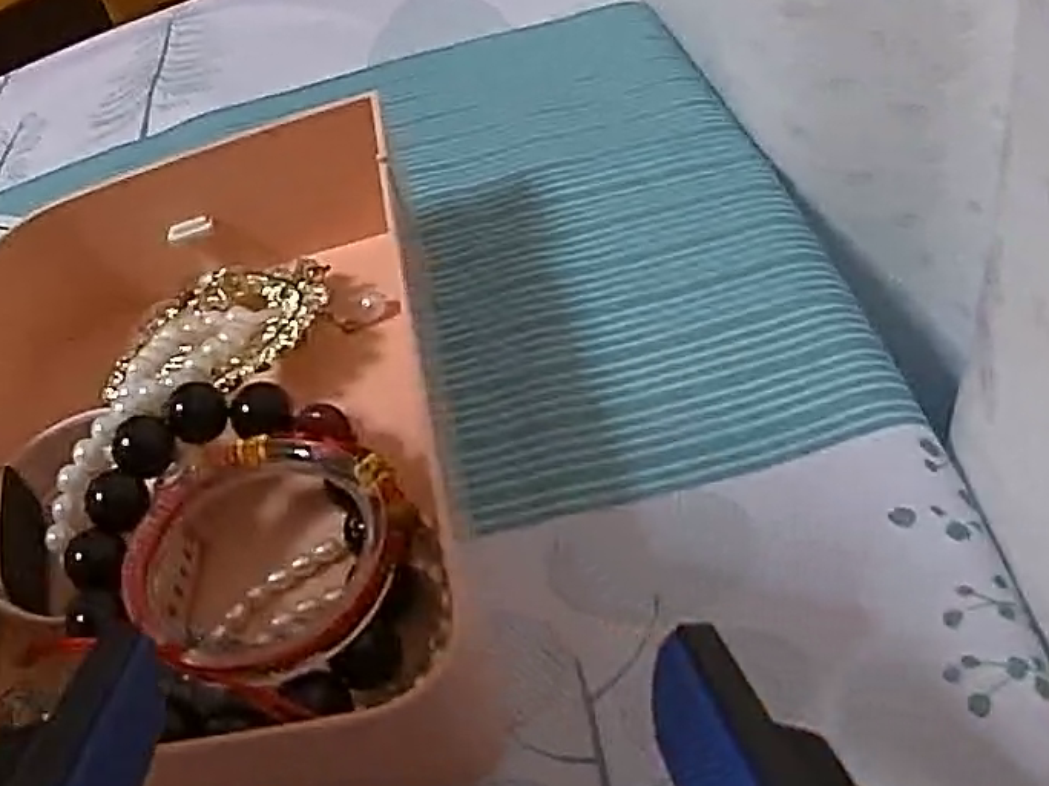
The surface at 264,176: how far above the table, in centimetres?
Relative to the table, the height of the surface at 264,176 is 3.4 centimetres.
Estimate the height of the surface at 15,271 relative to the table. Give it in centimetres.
Relative to the table, the height of the surface at 15,271 is 3.9 centimetres.
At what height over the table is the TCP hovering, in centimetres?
To bring its tips level with the table, the hand must descend 5.6 centimetres.
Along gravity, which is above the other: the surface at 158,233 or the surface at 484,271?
The one that's higher is the surface at 158,233.
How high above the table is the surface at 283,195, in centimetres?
Relative to the table, the height of the surface at 283,195 is 2.6 centimetres.
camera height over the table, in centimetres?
The lens's height over the table is 17.3 centimetres.
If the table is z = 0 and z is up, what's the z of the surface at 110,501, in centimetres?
Relative to the table, the height of the surface at 110,501 is 3.0 centimetres.
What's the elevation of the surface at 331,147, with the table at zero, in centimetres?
Relative to the table, the height of the surface at 331,147 is 3.7 centimetres.
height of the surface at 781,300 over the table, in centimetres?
Measured up from the table, the surface at 781,300 is at 0.0 centimetres.
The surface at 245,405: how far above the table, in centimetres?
Relative to the table, the height of the surface at 245,405 is 2.3 centimetres.
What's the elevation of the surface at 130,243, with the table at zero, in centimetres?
Relative to the table, the height of the surface at 130,243 is 2.7 centimetres.
